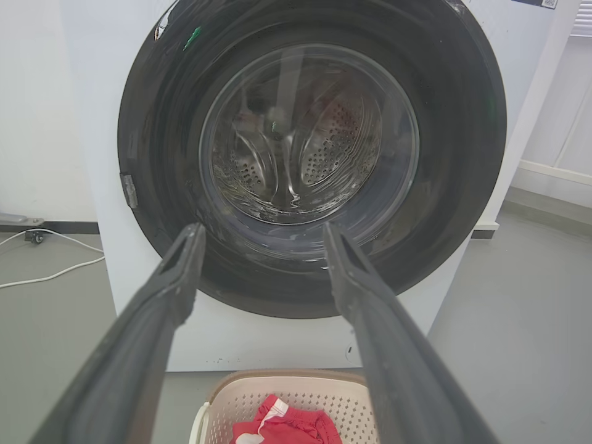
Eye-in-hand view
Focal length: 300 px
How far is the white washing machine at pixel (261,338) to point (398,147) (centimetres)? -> 42.4 cm.
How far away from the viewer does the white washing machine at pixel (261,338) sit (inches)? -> 23.2 in.
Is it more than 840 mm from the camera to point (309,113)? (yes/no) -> No.
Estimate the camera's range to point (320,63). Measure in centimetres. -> 37.9 cm.
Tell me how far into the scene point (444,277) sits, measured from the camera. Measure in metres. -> 0.575 m.
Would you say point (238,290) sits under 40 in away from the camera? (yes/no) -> Yes.
